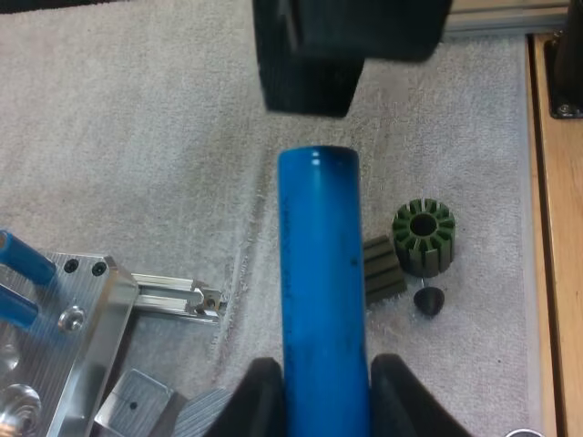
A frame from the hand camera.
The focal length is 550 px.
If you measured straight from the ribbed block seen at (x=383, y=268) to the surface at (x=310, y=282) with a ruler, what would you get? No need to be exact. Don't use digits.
twenty-six centimetres
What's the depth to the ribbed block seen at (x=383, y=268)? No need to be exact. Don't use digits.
thirty-five centimetres
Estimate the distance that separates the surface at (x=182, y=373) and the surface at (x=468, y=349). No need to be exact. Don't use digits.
nineteen centimetres
